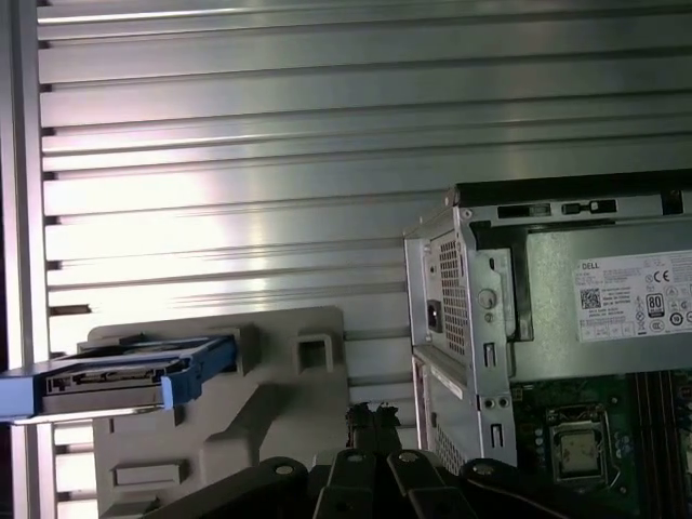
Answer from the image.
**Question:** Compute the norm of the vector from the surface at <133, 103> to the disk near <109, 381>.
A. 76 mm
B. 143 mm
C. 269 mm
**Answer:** C

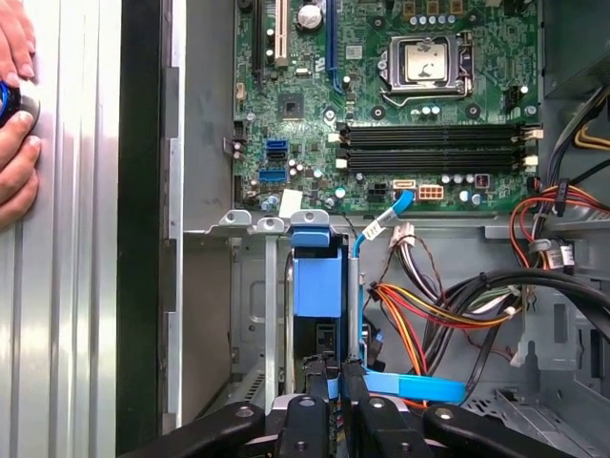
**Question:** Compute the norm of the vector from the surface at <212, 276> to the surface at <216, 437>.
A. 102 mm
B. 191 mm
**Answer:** B

